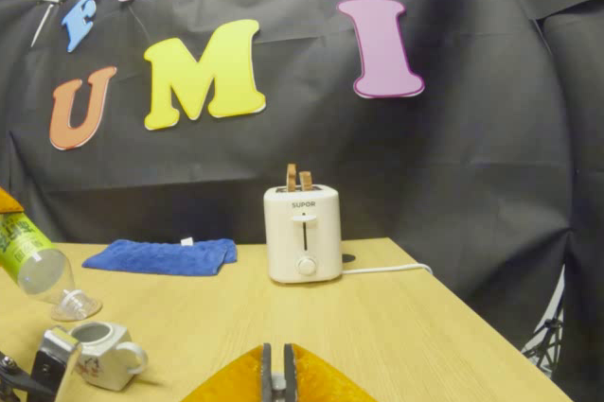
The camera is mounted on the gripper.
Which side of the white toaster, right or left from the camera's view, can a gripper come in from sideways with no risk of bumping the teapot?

Right

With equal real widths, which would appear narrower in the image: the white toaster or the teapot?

The white toaster

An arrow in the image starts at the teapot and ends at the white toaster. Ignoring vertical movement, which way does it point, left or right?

Right

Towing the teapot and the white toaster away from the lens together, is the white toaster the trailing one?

No

